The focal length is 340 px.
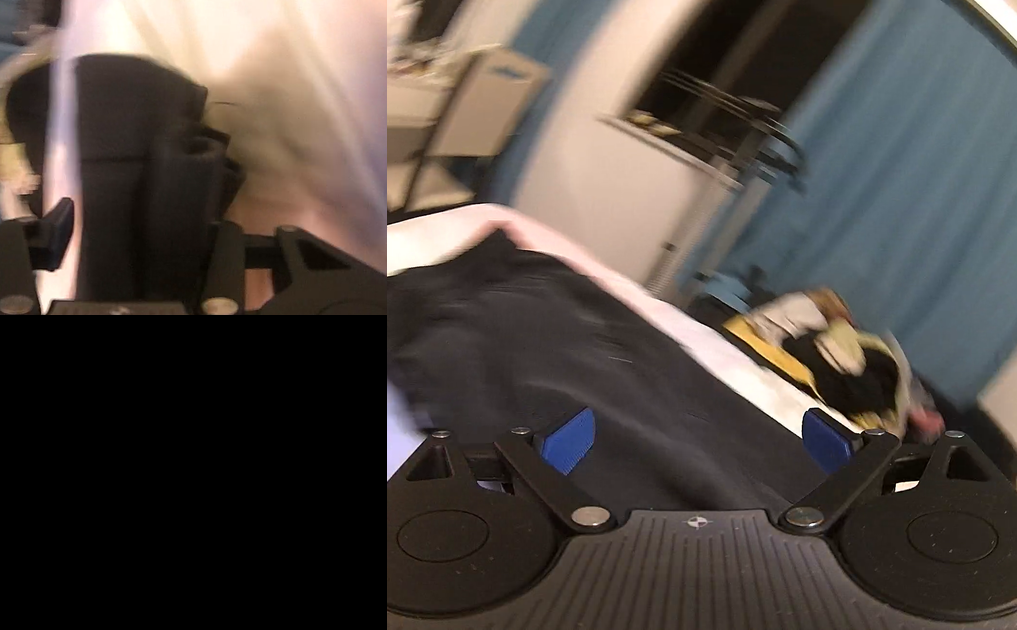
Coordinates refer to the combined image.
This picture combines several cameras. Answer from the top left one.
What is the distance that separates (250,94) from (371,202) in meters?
0.09

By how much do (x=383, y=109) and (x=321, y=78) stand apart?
0.116 ft

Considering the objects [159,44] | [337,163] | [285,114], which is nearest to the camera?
[337,163]

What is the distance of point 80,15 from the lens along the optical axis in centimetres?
41.6

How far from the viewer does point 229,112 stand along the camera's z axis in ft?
0.65

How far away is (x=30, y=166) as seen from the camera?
3.085ft

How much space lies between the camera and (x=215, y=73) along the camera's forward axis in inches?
8.18

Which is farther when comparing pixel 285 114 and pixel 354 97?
pixel 285 114

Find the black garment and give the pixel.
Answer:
(126,149)

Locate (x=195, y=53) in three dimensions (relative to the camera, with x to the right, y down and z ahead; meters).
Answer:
(0.003, -0.068, 0.222)

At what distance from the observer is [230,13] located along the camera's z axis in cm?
19.6

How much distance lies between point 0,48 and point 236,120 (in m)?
1.39

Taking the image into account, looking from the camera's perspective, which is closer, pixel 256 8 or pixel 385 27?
pixel 385 27

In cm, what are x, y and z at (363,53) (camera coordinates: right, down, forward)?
(7.5, -4.1, 13.1)

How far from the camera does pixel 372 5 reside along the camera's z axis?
4.88 inches

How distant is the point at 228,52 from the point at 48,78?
92.8 centimetres

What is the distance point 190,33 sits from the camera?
22.5cm

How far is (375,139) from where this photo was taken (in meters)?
0.13
